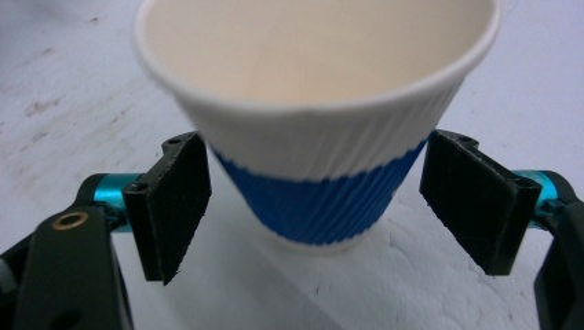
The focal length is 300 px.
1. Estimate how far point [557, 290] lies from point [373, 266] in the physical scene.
6.1 cm.
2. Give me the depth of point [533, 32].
19.7 cm.
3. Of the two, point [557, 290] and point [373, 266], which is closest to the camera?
Point [557, 290].
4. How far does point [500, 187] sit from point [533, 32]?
18.7 cm.
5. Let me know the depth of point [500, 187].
7.6 cm.
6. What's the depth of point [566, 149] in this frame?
14.1 cm.
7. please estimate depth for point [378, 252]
12.1 cm.
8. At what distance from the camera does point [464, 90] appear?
17.1 cm.
